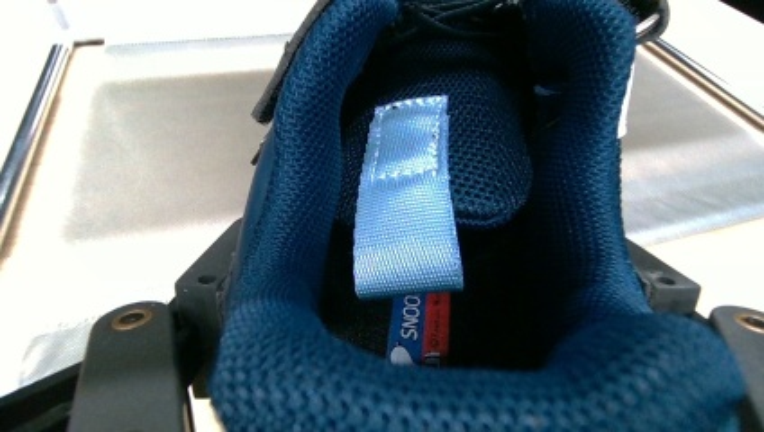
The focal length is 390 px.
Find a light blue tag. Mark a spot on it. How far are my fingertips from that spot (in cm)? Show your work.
Where the fingertips would meet: at (415, 242), depth ≈ 11.4 cm
Light blue tag: at (406, 263), depth ≈ 6.9 cm
Forward = object depth − fingertip depth = 6.9 − 11.4 = -4.5 cm
Right of the fingertips ≈ -0.5 cm
Down from the fingertips ≈ 0.1 cm
Distance = √(forward² + right² + down²) = √((-4.5)² + (-0.5)² + 0.1²) = 4.5 cm
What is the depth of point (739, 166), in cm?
25.4
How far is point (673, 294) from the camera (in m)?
0.082
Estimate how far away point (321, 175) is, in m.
0.071
